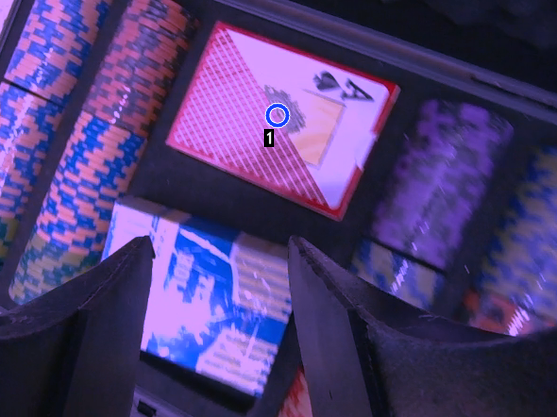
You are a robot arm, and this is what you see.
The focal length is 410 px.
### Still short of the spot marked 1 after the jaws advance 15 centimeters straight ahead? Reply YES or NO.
NO

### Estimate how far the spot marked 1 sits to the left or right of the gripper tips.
My estimate is 2.8 centimeters to the right.

